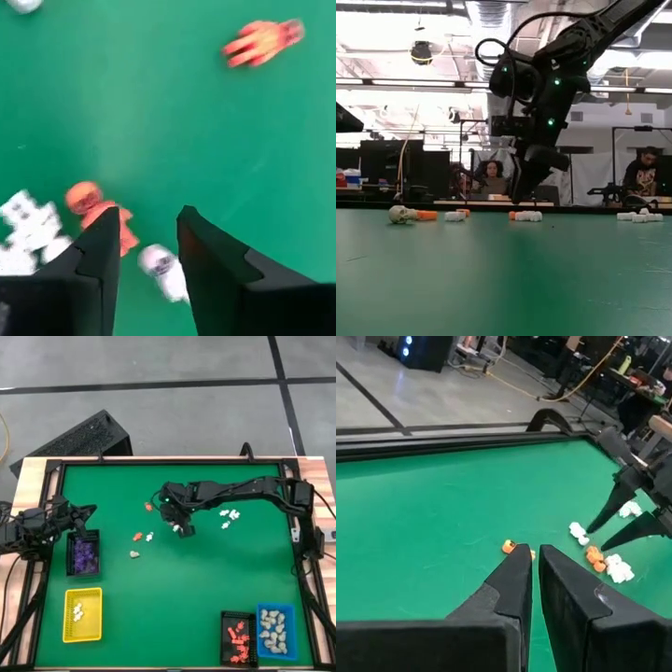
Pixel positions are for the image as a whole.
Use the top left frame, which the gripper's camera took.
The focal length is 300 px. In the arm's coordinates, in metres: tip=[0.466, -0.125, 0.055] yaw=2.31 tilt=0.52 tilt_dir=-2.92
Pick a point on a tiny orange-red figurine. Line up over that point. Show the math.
Tiny orange-red figurine: at (90, 202)
Going straight down, the gripper lands at: (126, 214)
Gap right in the image ~ -0.018 m
Gap up in the image ~ 0.006 m
Image right, in the arm's axes = (cos(yaw), sin(yaw)) = (cos(2.31), sin(2.31)) = (-0.674, 0.739)
Image up, in the arm's axes = (-sin(yaw), cos(yaw)) = (-0.739, -0.674)
Move = gap right * image right + gap up * image up = -0.018 * (-0.674, 0.739) + 0.006 * (-0.739, -0.674) = (0.008, -0.017) m
Target = tip + move = (0.466, -0.125) + (0.008, -0.017) = (0.474, -0.142) m
Distance to move = sqrt(0.008**2 + (-0.017)**2) = 0.019 m
Lined up to begin with (within 0.02 m)? 0.019 < 0.02, so yes
